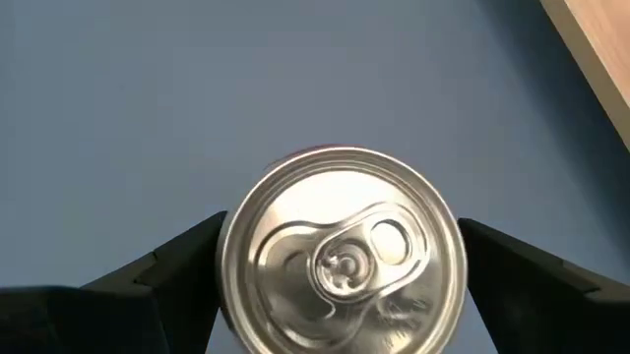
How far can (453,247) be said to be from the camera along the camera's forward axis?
2.85 inches

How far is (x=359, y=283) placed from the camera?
7.0cm

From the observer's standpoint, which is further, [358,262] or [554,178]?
[554,178]

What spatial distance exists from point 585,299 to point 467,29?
0.213 m

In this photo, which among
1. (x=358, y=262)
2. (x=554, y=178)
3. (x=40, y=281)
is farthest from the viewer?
(x=554, y=178)

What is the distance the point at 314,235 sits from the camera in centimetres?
7.1

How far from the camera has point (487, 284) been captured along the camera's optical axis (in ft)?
0.291

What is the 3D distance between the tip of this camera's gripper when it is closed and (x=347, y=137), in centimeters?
10.5

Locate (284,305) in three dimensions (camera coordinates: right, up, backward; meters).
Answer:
(-0.007, -0.028, -0.069)

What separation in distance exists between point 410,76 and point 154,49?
0.560 ft

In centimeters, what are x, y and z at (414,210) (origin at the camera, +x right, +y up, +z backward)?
(2.2, -0.8, -7.4)

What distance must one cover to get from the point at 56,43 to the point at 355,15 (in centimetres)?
19.8

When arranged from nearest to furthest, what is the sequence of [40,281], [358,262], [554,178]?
1. [358,262]
2. [40,281]
3. [554,178]

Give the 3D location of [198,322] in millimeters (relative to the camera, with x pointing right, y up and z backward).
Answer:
(-31, -36, -80)

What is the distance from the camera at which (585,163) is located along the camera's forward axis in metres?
0.209

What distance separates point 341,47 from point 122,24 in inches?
5.76

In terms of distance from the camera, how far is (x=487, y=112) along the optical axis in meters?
0.212

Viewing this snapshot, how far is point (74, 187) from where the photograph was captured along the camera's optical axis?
0.189m

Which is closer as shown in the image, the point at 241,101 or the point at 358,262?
the point at 358,262

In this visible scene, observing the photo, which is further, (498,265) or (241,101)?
(241,101)

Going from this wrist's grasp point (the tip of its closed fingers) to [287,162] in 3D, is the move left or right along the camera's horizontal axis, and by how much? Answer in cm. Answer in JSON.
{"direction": "left", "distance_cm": 1.8}

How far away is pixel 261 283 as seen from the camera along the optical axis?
0.070 m

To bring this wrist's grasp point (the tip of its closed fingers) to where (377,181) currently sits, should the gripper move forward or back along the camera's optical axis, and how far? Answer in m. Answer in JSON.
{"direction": "back", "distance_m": 0.035}

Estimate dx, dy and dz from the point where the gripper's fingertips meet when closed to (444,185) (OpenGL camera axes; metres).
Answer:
(0.069, 0.014, -0.092)

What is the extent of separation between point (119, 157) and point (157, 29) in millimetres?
89

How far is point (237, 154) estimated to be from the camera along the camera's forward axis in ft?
0.648

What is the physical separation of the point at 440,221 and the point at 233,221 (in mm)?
47
